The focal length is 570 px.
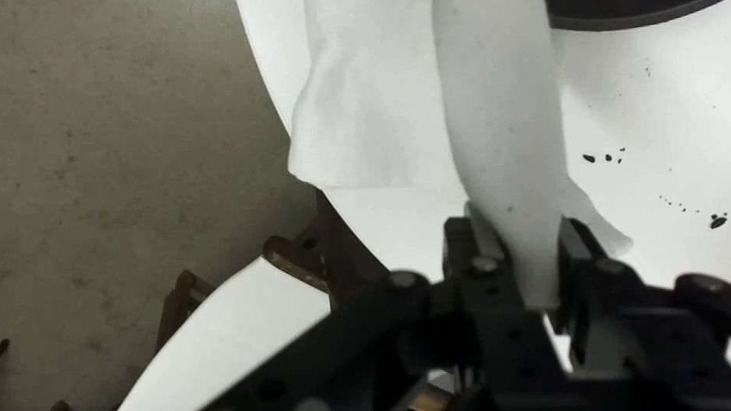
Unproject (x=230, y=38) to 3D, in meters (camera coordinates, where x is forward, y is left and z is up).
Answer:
(1.114, 0.262, 0.326)

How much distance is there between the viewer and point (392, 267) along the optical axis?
1.574ft

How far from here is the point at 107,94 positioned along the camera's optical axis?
3.868 ft

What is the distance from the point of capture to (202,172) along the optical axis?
1.273 metres

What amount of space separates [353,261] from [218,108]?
50.6 centimetres

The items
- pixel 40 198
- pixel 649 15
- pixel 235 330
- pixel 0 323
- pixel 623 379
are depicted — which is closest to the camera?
pixel 623 379

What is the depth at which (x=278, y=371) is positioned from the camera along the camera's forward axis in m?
0.096

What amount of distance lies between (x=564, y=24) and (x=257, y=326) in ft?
2.512

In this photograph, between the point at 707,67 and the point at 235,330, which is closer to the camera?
the point at 707,67

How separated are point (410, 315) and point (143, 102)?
1192mm

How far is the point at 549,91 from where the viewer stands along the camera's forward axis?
139 mm

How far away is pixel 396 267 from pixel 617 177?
19.2 centimetres

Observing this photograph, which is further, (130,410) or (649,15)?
(130,410)

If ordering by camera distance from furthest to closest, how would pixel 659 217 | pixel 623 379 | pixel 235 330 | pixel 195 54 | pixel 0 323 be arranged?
1. pixel 0 323
2. pixel 195 54
3. pixel 235 330
4. pixel 659 217
5. pixel 623 379

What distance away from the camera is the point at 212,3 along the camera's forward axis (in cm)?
107.9

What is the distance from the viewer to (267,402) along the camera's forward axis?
0.089 m

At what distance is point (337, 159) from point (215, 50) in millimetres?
849

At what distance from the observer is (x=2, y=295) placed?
1.462 meters

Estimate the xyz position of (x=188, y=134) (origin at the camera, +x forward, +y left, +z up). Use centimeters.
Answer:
(122.4, 37.2, 15.1)

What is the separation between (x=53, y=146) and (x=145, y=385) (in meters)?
0.569

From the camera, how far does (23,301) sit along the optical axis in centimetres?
147.1

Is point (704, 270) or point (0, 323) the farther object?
point (0, 323)

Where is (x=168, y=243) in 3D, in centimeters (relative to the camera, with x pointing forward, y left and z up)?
(137.9, 45.9, -8.9)
